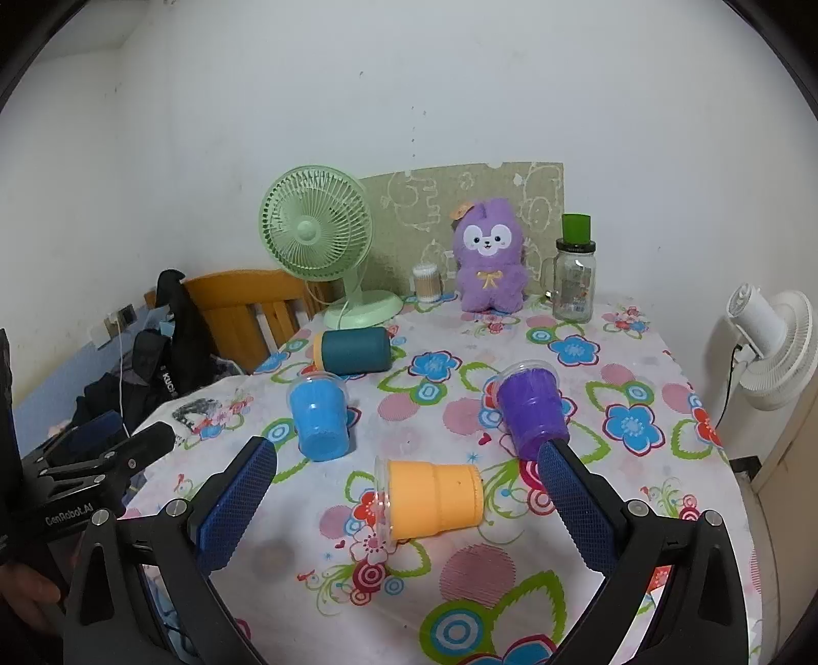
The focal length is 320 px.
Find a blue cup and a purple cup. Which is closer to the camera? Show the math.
Blue cup: at (316, 398), depth ≈ 33.0 cm
Purple cup: at (529, 400), depth ≈ 27.8 cm
Comparison: 27.8 < 33.0
Answer: purple cup
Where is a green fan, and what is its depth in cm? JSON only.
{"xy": [313, 220], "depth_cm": 47.7}
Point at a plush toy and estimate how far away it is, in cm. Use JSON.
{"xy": [492, 275], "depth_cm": 55.1}
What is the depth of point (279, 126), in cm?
59.0
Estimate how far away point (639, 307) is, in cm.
51.5
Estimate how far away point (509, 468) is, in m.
0.281
